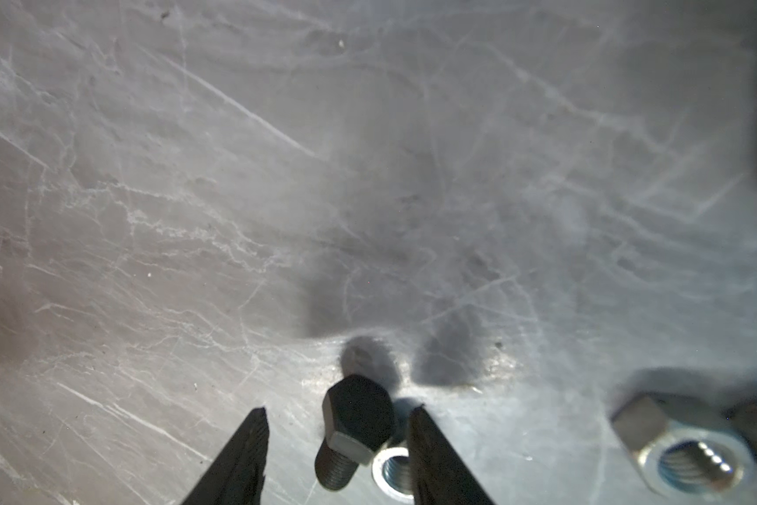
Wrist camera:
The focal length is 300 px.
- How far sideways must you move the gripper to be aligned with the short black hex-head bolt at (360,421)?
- right 6 mm
